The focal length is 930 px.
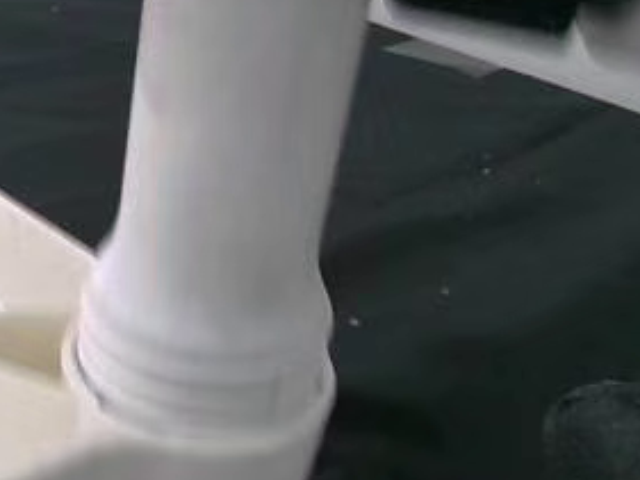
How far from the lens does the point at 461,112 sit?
522 mm

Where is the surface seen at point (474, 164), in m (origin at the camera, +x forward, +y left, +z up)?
(0.462, -0.073, 0.035)

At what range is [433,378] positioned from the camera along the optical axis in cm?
30.5

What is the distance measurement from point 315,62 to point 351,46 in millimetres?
10

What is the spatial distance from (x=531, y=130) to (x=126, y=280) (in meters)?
0.366

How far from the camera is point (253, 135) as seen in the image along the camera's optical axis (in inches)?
6.64

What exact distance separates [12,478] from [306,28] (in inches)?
3.78

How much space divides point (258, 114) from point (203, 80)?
0.037 ft

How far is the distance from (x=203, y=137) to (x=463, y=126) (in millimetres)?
352

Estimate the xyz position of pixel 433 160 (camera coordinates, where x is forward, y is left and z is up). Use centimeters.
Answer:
(46.0, -5.3, 3.7)

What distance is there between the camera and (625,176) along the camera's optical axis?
47.5 centimetres

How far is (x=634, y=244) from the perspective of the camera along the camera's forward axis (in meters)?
0.421

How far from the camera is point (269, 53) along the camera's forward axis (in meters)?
0.161

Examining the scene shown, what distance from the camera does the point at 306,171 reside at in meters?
0.179

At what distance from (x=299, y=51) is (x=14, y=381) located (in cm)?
8.9

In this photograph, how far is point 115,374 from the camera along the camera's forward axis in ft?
0.604

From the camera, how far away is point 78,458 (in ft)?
0.566

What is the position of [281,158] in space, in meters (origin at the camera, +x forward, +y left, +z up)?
(0.173, 0.007, 0.015)
